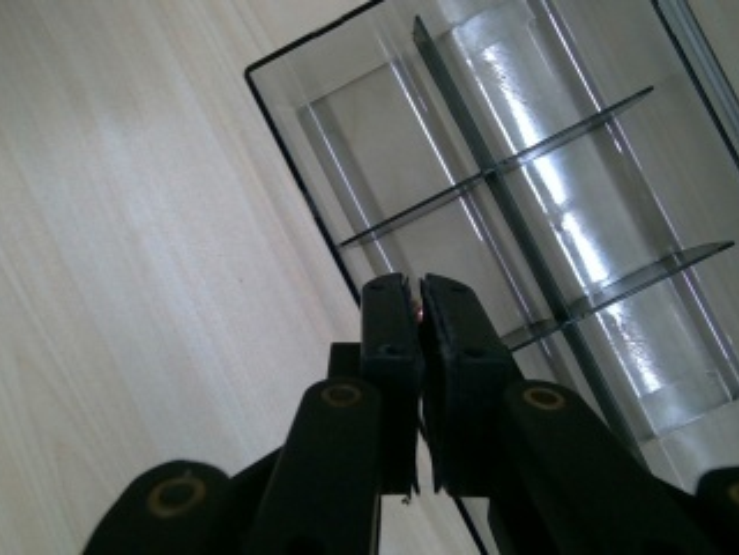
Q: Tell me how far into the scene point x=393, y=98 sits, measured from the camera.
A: 0.200m.
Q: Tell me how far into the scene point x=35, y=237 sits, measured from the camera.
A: 0.210m.
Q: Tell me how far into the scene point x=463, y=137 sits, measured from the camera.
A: 0.198m.
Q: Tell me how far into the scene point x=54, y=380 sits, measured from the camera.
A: 0.210m.
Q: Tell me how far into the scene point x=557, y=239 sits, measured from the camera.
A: 0.195m.
